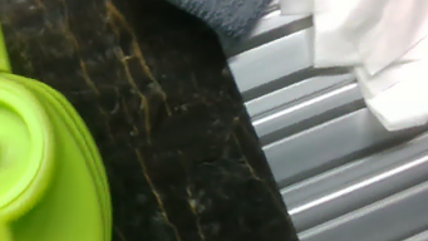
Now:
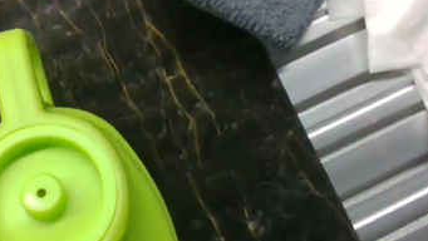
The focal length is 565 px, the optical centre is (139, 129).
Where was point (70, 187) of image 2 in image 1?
[3, 144]
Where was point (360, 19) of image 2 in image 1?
[310, 16]
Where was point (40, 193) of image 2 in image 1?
out of view
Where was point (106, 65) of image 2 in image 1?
[66, 41]
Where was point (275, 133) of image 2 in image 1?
[222, 118]
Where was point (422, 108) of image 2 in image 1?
[363, 105]
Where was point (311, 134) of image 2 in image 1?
[256, 122]
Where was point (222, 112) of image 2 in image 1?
[173, 94]
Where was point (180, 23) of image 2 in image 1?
[139, 6]
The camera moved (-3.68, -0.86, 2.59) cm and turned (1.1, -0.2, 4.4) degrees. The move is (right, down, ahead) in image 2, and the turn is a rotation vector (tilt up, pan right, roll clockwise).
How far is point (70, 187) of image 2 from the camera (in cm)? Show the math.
Match in image 1: (3, 144)
Lens distortion: small
Corrected for the turn = (3, 144) rotated by (-1.1, 0.2, -4.4) degrees = (7, 165)
Shift in x = 7 − 70 = -63 px
Pixels from centre = 7 − 139 = -132 px
Depth = (focal length × move right − pixels from centre × move ahead) / shift = (565 × (-3.68) − (-132) × 2.59) / (-63) = (-2079.2 − (-341.88)) / (-63) = -1737.32 / (-63) = 27.6 cm
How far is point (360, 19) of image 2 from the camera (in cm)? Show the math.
Match in image 1: (310, 16)
Lens distortion: small
Corrected for the turn = (310, 16) rotated by (-1.1, 0.2, -4.4) degrees = (303, 14)
Shift in x = 303 − 360 = -57 px
Pixels from centre = 303 − 139 = 164 px
Depth = (focal length × move right − pixels from centre × move ahead) / shift = (565 × (-3.68) − 164 × 2.59) / (-57) = (-2079.2 − 424.76) / (-57) = -2503.96 / (-57) = 43.9 cm
